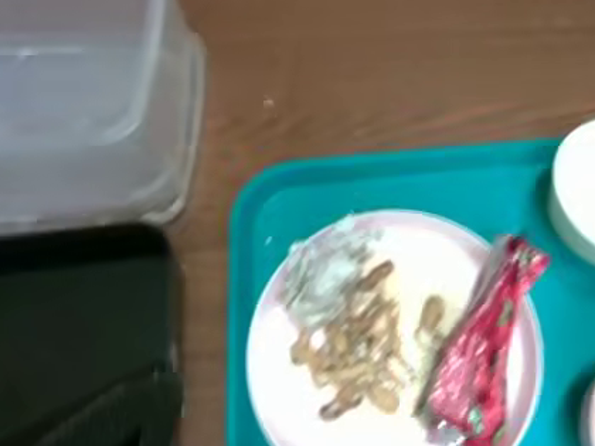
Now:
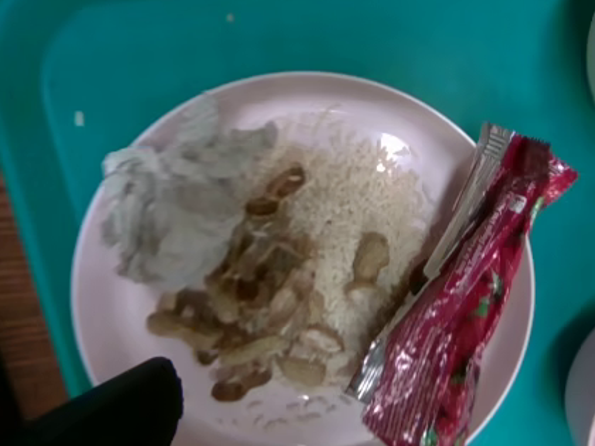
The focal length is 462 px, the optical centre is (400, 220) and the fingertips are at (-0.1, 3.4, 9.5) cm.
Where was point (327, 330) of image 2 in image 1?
[404, 362]
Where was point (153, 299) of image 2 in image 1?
[295, 335]
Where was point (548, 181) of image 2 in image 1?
[533, 259]
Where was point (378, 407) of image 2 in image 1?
[440, 393]
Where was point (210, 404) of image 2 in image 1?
[316, 422]
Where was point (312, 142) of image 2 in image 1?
[398, 250]
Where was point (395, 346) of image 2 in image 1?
[448, 352]
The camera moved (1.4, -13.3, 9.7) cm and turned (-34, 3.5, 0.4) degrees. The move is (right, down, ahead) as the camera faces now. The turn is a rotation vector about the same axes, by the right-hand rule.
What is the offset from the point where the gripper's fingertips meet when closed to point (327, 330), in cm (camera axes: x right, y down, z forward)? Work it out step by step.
In image 1: (404, 362)
Lens distortion: small
Without the rotation = (404, 362) rotated by (34, -3.5, -0.4) degrees = (375, 79)
Disparity in y = 79 - 330 = -251 px
Pixels from centre = 79 - 220 = -141 px
Depth = (focal length * move down - pixels from centre * move ahead) / disparity = (462 * (-13.3) - (-141) * 9.7) / (-251) = (-6144.6 - (-1367.7)) / (-251) = -4776.9 / (-251) = 19.0 cm
Right of the camera = (x - centre x) * depth / focal length = (327 - 400) * 19.0 / 462 = -3.0 cm
Down from the camera = (y - centre y) * depth / focal length = (330 - 220) * 19.0 / 462 = 4.5 cm
From the fingertips = (right, down, depth) - fingertips = (-3.0, 4.5, 19.0) - (-0.1, 3.4, 9.5) = (-2.9, 1.1, 9.5) cm
Between the fingers? no
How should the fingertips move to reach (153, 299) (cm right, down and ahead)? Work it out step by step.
In image 1: (295, 335)
Lens distortion: small
Without the rotation = (295, 335) rotated by (34, -3.5, -0.4) degrees = (260, 52)
Disparity in y = 52 - 299 = -247 px
Pixels from centre = 52 - 220 = -168 px
Depth = (focal length * move down - pixels from centre * move ahead) / disparity = (462 * (-13.3) - (-168) * 9.7) / (-247) = (-6144.6 - (-1629.6)) / (-247) = -4515 / (-247) = 18.3 cm
Right of the camera = (x - centre x) * depth / focal length = (153 - 400) * 18.3 / 462 = -9.8 cm
Down from the camera = (y - centre y) * depth / focal length = (299 - 220) * 18.3 / 462 = 3.1 cm
From the fingertips = (right, down, depth) - fingertips = (-9.8, 3.1, 18.3) - (-0.1, 3.4, 9.5) = (-9.7, -0.3, 8.8) cm
Between the fingers? no
